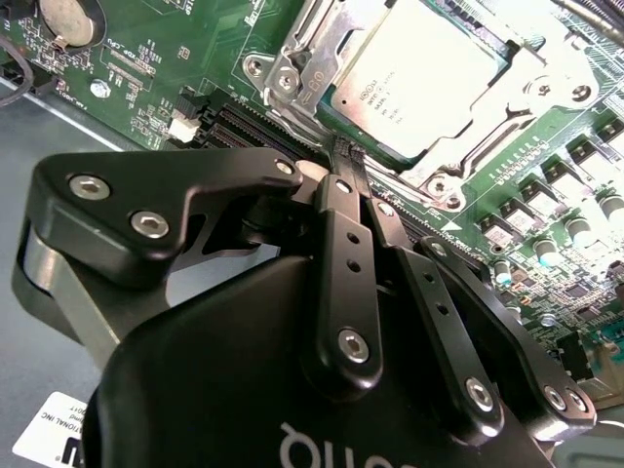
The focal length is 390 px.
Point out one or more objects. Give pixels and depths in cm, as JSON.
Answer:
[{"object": "cpu", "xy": [418, 82], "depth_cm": 12.6}]

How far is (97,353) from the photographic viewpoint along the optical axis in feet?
0.220

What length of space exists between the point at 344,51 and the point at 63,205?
0.096 metres

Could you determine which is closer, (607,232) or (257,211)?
(257,211)

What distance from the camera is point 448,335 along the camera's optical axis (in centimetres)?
8.5

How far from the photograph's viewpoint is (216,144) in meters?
0.164

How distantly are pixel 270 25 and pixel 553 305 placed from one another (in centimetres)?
17.8

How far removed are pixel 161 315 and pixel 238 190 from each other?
0.043 metres

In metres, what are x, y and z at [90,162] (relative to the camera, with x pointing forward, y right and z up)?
(0.079, -0.045, 0.014)

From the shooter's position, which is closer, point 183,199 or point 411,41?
point 183,199

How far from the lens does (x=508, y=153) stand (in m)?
0.143

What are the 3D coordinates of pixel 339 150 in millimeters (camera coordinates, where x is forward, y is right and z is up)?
(143, 11, 30)

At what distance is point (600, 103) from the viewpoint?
0.412 feet

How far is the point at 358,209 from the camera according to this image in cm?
12.0

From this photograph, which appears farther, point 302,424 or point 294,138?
point 294,138

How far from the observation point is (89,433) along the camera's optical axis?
0.053 metres

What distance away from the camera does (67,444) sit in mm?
103

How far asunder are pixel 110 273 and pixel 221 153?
0.048 m
